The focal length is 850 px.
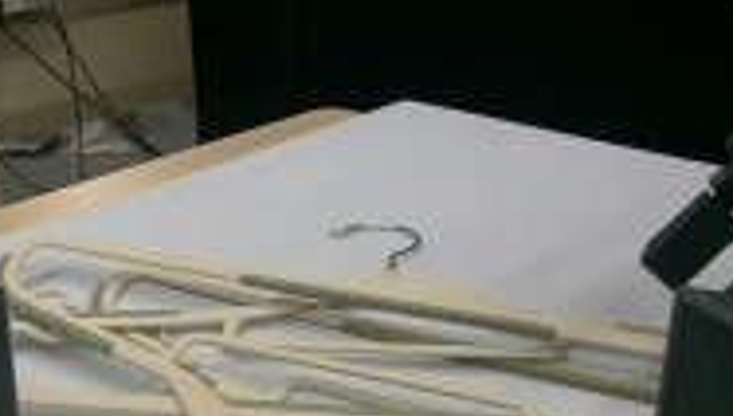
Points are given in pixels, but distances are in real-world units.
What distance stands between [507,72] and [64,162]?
121.4 centimetres

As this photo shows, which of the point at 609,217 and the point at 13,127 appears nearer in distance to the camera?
the point at 609,217

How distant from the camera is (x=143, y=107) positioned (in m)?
1.832

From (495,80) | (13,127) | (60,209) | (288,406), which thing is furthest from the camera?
(13,127)

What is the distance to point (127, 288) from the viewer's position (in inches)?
17.42

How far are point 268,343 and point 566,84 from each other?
77.3 centimetres

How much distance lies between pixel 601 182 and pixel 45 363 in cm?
38.0

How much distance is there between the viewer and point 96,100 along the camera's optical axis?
1.741 m

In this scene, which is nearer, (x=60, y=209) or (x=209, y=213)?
(x=209, y=213)

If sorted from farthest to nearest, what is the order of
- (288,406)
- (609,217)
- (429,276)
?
(609,217)
(429,276)
(288,406)

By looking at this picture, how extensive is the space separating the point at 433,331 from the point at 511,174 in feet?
0.705

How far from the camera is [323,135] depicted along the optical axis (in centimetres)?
67.5

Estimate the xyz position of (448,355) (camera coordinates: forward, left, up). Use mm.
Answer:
(382, -36, -66)

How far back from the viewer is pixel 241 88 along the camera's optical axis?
1386 mm

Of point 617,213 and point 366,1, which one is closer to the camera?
point 617,213

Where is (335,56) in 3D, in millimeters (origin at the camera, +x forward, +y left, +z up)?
(1319, 52, 228)

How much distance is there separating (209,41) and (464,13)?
44.2cm

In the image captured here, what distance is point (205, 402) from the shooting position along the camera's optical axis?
1.119 feet

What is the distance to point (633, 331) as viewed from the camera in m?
0.407

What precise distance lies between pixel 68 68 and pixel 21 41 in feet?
0.358

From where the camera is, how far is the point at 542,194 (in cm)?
56.8

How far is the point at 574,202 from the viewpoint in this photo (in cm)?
55.5

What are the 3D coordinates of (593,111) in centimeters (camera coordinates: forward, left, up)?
(106.5, -26.7, 11.2)
